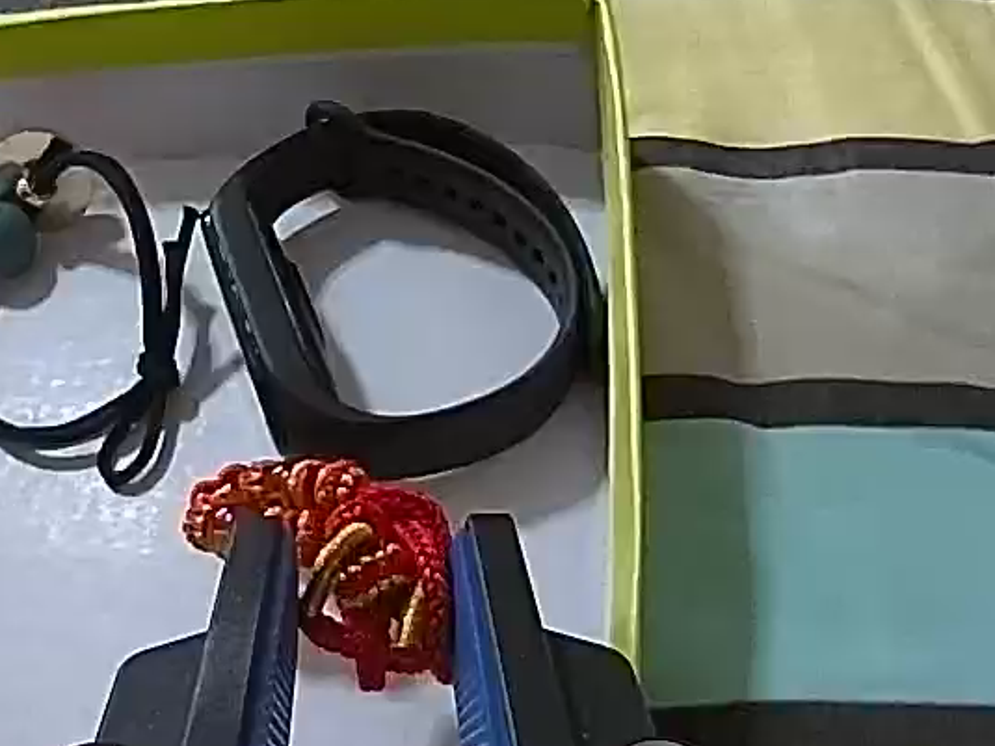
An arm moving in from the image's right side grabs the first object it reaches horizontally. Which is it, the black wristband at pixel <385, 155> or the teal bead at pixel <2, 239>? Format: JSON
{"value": "the black wristband"}
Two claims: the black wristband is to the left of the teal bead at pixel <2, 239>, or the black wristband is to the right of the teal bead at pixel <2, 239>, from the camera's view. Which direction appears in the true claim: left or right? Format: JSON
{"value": "right"}
